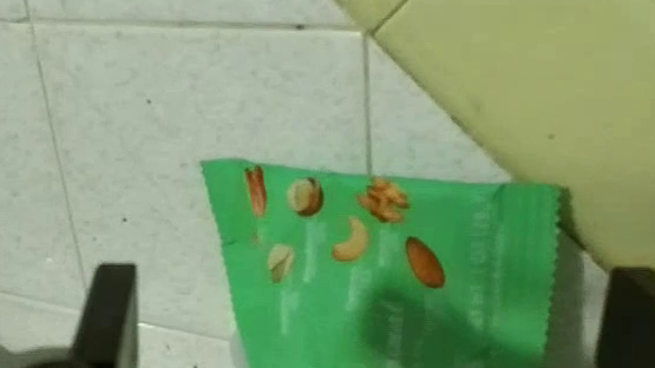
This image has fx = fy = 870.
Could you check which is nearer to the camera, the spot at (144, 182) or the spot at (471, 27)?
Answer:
the spot at (471, 27)
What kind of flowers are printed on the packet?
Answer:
The packet has pictures of nuts printed on it, not flowers.
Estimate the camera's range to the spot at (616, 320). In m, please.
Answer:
0.165 m
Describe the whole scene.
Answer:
A green snack packet printed with various nuts lies on a pale speckled tiled surface. A yellowish area meets the white tiles along a diagonal edge at the upper right, and dark gripper tips show at the lower left and right edges.
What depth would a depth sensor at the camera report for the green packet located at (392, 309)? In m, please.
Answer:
0.236 m
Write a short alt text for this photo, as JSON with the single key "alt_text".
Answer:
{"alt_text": "Green packet with pictures of nuts lying on pale tiles, seen between dark gripper tips"}
